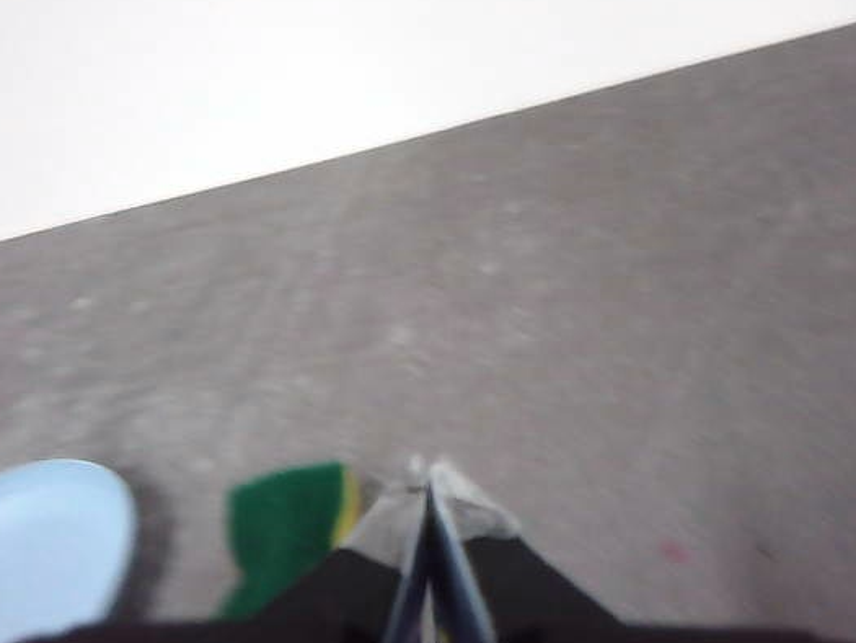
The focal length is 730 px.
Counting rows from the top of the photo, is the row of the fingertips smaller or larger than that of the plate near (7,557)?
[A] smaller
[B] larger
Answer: A
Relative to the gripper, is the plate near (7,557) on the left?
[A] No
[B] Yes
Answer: B
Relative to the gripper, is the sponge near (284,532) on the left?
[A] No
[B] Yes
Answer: B
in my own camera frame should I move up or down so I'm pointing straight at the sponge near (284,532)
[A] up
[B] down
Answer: B
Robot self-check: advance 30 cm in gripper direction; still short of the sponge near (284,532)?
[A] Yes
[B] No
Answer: B
